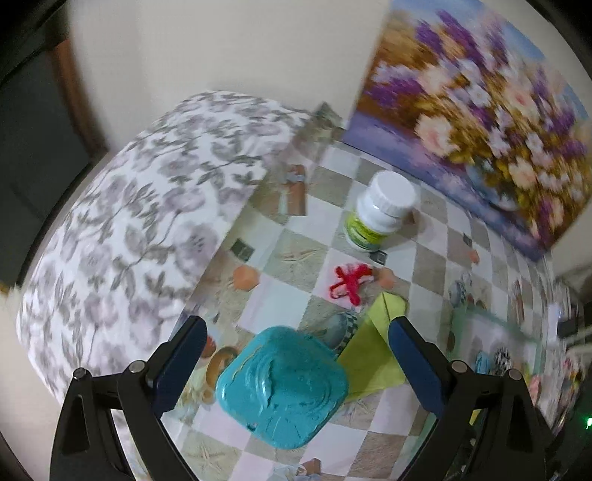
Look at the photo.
The range from the camera to the spot at pixel (383, 298) is 10 inches.
The range from the camera to the spot at pixel (317, 62) is 14 inches.
The range from the camera to the spot at pixel (148, 168) is 12 inches.
The range from the camera to the spot at pixel (224, 114) is 16 inches.
The range from the camera to the spot at pixel (279, 314) is 9 inches.
The range from the camera to the spot at pixel (186, 370) is 3 inches.
